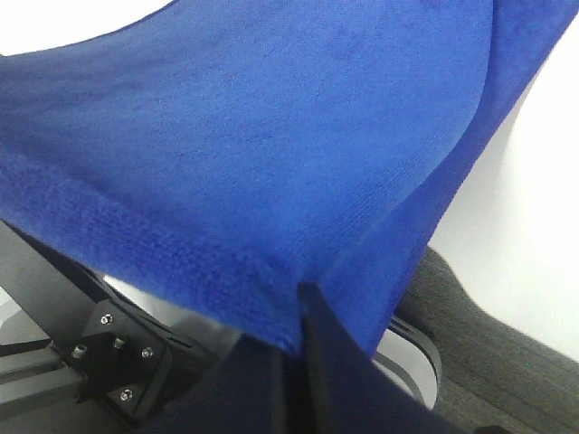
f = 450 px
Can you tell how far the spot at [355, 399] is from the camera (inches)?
I'd say 2.7 in.

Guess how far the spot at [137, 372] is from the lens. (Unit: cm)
38.9 cm from the camera.

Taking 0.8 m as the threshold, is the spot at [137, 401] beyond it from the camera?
nope

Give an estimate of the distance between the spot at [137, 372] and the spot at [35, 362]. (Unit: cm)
It comes to 9.0 cm.

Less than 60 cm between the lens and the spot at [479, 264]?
yep

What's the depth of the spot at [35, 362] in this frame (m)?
0.319 m from the camera.

